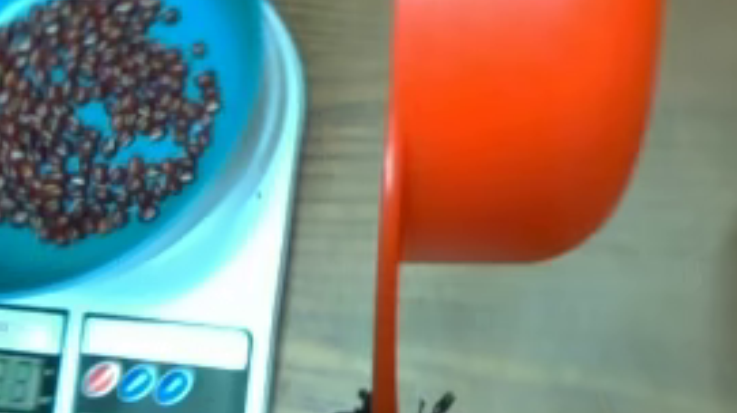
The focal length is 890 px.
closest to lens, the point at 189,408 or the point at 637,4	The point at 637,4
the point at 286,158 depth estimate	0.360 metres
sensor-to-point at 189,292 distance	0.350 metres
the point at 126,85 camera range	0.348 metres
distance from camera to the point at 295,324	0.366 metres
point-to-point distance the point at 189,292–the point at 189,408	0.044 metres
